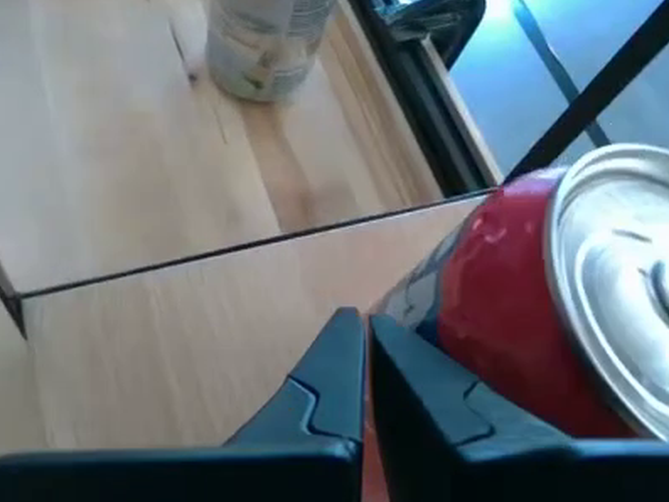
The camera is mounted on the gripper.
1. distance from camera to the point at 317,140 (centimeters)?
28.2
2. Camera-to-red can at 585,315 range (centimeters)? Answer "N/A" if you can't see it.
8.8
